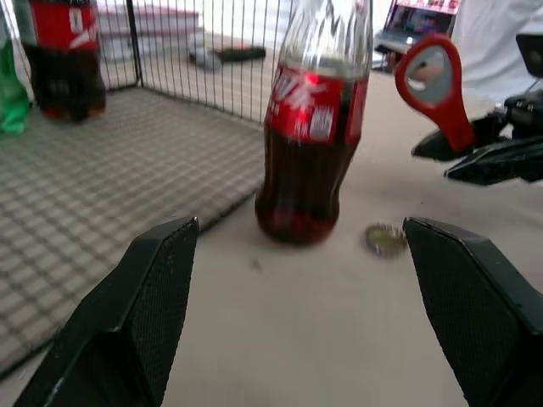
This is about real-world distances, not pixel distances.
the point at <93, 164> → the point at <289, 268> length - 0.183 meters
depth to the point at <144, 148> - 0.303 meters
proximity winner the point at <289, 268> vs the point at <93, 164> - the point at <289, 268>
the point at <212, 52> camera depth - 0.578 meters
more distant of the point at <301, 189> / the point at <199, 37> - the point at <199, 37>
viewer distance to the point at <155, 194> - 0.247 meters
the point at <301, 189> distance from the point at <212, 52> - 0.467 meters
